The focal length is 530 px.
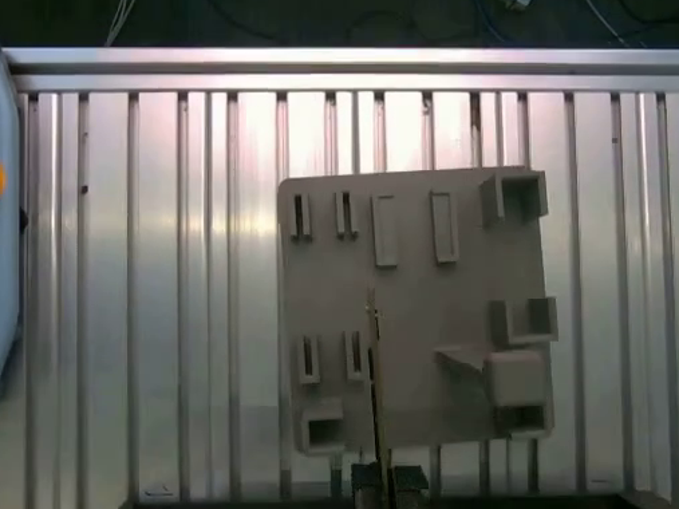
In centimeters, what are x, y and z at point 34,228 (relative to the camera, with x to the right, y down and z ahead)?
(-24.2, -2.0, 42.5)

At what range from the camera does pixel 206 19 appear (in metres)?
1.308

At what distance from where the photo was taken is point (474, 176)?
0.427m

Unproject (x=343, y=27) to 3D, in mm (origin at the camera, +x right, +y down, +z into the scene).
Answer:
(10, -547, 1309)

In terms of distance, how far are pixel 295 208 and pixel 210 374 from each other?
147 mm

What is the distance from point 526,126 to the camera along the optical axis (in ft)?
1.458

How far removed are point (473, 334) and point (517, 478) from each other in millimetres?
122

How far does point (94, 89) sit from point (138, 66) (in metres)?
0.040

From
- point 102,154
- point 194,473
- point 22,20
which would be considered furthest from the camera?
point 22,20

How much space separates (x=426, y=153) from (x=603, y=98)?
156 millimetres

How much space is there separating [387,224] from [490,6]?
44.71 inches

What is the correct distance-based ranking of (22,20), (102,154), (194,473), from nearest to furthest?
(194,473) → (102,154) → (22,20)

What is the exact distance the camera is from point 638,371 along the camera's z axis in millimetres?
419

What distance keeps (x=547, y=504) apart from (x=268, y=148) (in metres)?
0.353

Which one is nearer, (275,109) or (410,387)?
(410,387)

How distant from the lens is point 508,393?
0.274 metres

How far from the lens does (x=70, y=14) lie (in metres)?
1.314

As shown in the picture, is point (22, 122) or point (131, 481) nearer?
point (131, 481)

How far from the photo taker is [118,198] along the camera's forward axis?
42.8 cm

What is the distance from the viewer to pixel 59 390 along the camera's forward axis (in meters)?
0.411

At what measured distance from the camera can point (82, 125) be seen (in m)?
0.439

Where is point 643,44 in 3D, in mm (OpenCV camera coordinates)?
(764, -526, 1334)
